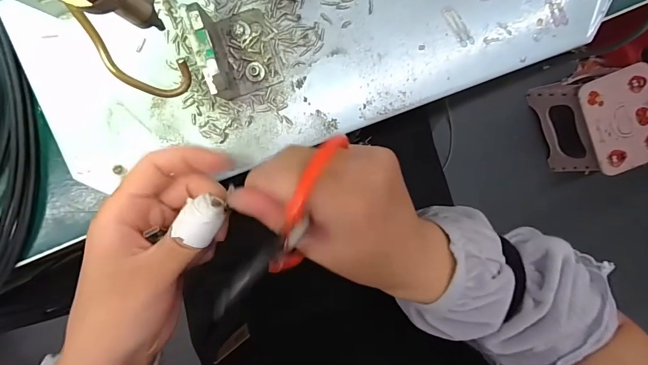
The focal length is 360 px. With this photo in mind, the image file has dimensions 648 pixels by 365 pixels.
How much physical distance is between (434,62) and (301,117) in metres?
0.098

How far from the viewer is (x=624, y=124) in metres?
0.796

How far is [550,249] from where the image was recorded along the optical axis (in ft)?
0.788

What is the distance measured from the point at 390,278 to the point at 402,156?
0.892 feet

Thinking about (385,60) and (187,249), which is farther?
(385,60)

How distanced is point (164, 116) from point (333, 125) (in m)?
0.113

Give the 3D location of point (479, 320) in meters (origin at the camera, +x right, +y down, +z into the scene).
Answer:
(0.094, 0.083, 0.222)

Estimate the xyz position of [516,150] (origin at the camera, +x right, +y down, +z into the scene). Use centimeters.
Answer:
(60.1, -10.0, 110.8)

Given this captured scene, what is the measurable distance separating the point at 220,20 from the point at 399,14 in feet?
0.388

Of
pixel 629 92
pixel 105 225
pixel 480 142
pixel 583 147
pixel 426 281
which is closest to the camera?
pixel 105 225

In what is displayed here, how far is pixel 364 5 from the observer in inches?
9.16

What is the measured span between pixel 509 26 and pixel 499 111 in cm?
97.0

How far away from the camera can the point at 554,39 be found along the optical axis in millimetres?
237

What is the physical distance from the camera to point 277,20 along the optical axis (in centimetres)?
23.2

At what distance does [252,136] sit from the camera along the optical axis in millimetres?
242

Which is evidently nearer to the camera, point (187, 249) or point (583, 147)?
point (187, 249)

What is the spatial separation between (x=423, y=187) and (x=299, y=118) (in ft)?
0.874

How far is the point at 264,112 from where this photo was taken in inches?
9.46

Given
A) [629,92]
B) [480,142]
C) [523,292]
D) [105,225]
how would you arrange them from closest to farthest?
[105,225] → [523,292] → [629,92] → [480,142]

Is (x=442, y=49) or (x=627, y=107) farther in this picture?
(x=627, y=107)

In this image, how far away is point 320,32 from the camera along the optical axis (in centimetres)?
23.4

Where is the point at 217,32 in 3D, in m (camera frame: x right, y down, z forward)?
(-0.069, -0.098, 0.230)

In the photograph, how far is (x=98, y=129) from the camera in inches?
9.38
